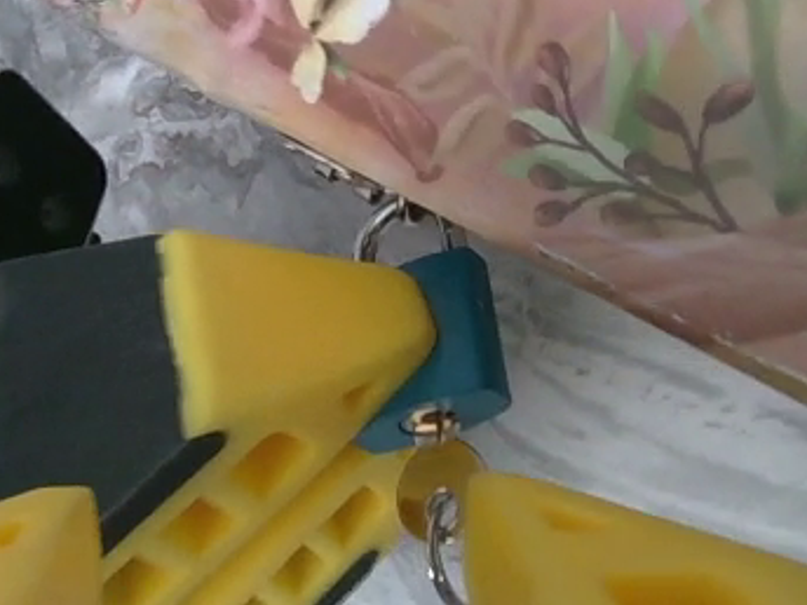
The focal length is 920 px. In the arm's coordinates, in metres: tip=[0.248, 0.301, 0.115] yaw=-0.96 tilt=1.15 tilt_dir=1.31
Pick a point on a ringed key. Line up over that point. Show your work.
Ringed key: at (432, 481)
Where the gripper would land: (798, 500)
Gap right in the image ≈ -0.020 m
Gap up in the image ≈ 0.004 m
Image right, in the arm's axes = (cos(yaw), sin(yaw)) = (cos(-0.96), sin(-0.96)) = (0.574, -0.819)
Image up, in the arm's axes = (-sin(yaw), cos(yaw)) = (0.819, 0.574)
Move = gap right · image right + gap up · image up = -0.020 · (0.574, -0.819) + 0.004 · (0.819, 0.574) = (-0.008, 0.019) m
New position = tip + move = (0.248, 0.301) + (-0.008, 0.019) = (0.240, 0.320) m
Distance to move = √((-0.008)² + 0.019²) = 0.021 m
Already lined up (within 0.02 m)? 0.021 ≥ 0.02, so no
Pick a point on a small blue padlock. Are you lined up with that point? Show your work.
Small blue padlock: at (460, 331)
Where the gripper would land: (798, 500)
Gap right in the image ≈ -0.009 m
Gap up in the image ≈ 0.024 m
Image right, in the arm's axes = (cos(yaw), sin(yaw)) = (cos(-0.96), sin(-0.96)) = (0.574, -0.819)
Image up, in the arm's axes = (-sin(yaw), cos(yaw)) = (0.819, 0.574)
Move = gap right · image right + gap up · image up = -0.009 · (0.574, -0.819) + 0.024 · (0.819, 0.574) = (0.014, 0.021) m
New position = tip + move = (0.248, 0.301) + (0.014, 0.021) = (0.262, 0.322) m
Distance to move = √(0.014² + 0.021²) = 0.025 m
Lined up (within 0.02 m)? 0.025 ≥ 0.02, so no
